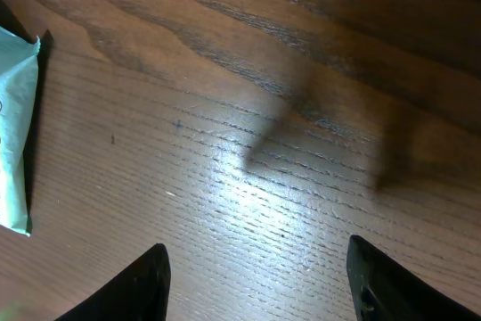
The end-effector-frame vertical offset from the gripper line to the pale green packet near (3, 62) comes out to 0.057 metres up.
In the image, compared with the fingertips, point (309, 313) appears lower.
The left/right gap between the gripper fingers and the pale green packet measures 0.109 metres left.
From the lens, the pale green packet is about 0.125 metres away.
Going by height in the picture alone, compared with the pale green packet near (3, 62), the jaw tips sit lower.
